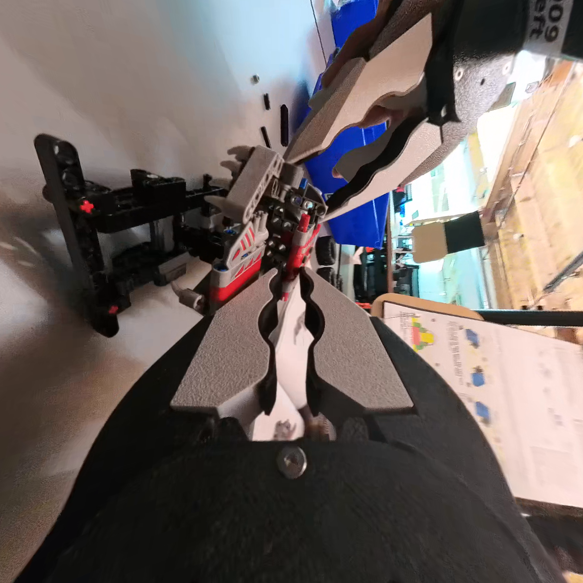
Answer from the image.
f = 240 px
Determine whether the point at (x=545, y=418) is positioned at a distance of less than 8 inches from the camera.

no

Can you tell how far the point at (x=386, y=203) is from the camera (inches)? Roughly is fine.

23 inches or so.

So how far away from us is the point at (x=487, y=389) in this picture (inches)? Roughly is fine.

About 17 inches.

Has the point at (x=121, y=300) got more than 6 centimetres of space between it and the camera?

yes

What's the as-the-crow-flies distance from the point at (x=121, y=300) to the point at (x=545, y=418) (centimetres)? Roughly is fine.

Close to 66 centimetres.

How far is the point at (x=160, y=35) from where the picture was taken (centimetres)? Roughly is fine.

17 centimetres or so.

